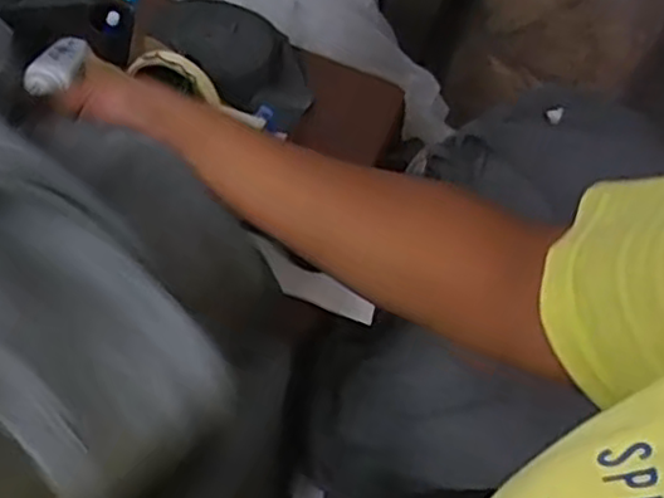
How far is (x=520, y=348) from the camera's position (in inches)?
16.30

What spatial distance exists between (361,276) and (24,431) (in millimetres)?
233

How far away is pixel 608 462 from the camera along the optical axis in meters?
0.252

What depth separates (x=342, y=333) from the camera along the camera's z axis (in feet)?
2.320

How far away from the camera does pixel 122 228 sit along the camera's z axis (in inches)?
13.22

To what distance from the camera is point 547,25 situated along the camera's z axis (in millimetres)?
1336

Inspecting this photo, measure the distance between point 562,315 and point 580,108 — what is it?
23.05 inches

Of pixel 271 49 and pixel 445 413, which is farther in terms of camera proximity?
pixel 271 49

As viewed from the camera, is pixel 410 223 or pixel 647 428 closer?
pixel 647 428

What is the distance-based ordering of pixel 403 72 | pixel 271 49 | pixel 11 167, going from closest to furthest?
pixel 11 167 < pixel 271 49 < pixel 403 72

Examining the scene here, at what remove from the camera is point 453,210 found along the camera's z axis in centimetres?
44.5

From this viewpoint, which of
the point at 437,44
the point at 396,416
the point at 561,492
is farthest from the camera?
the point at 437,44

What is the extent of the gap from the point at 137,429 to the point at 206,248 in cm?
17.8

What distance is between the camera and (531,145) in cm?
81.7

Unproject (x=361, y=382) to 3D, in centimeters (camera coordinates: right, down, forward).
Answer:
(2.3, 11.0, 65.3)

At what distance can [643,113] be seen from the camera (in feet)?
2.910

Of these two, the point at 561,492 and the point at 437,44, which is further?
the point at 437,44

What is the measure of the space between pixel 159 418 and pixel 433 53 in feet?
4.750

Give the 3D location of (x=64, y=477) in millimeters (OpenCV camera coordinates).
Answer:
(-89, 76, 256)

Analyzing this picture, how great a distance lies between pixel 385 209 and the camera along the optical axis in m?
0.449

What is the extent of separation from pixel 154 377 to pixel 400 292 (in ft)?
0.587

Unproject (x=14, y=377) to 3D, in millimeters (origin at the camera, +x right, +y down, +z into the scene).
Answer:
(-106, 43, 252)

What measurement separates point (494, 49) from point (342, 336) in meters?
0.869
